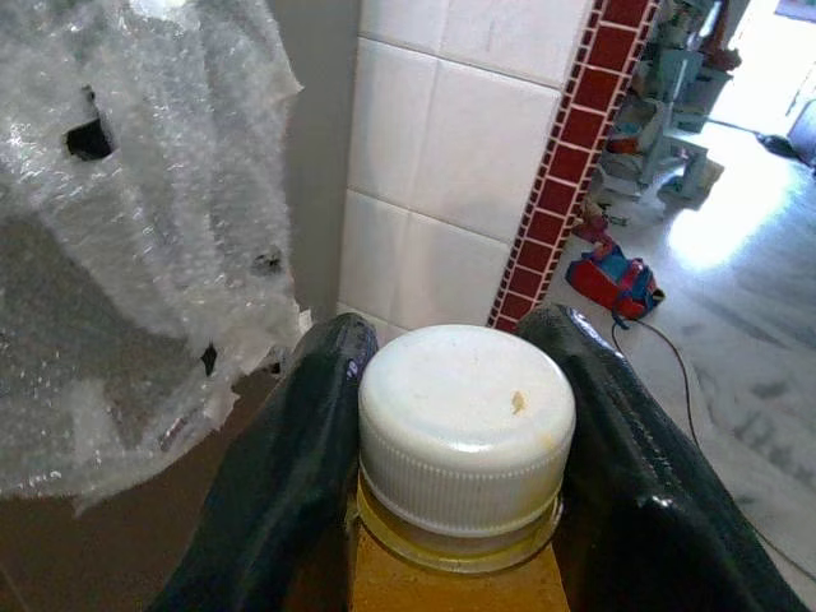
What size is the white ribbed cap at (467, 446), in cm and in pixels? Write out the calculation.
Actual span: about 2.9 cm
Endpoints: (467, 325), (467, 537)
Span in the image = 537 - 325 = 212 px
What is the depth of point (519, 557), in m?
0.07
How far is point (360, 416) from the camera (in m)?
0.07
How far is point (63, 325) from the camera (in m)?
0.33
